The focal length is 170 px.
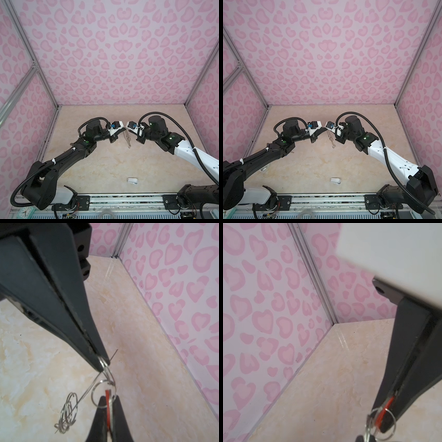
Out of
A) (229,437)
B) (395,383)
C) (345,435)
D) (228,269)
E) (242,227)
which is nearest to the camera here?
(395,383)

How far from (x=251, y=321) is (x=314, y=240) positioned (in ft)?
1.25

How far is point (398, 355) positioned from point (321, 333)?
0.72 meters

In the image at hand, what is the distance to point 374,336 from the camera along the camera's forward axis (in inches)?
24.48

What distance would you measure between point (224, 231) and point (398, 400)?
23.81 inches

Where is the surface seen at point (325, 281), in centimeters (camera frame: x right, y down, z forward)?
(-2.0, -20.6, 79.8)

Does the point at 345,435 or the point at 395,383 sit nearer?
the point at 395,383

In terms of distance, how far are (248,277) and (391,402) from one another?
0.57 meters

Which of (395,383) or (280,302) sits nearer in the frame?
(395,383)

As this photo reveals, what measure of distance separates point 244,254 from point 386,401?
595 millimetres

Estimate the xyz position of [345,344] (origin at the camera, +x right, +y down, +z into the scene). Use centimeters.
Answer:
(5.4, 4.4, 65.9)

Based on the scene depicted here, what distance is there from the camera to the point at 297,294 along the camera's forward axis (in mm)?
718

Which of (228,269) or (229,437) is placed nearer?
(229,437)

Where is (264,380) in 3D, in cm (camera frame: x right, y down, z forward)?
(-20.3, 14.2, 57.9)

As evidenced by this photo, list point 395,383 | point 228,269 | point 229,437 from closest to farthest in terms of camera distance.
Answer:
point 395,383 < point 229,437 < point 228,269

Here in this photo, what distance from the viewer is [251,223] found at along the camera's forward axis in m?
0.59

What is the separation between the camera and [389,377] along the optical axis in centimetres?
10.2

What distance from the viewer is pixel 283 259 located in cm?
67.5

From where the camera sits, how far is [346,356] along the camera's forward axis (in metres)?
0.60

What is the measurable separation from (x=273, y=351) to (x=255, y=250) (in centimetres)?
29.2

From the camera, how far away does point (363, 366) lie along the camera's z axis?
52.1 cm

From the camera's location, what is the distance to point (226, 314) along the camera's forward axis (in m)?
0.52

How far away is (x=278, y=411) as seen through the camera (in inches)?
20.44
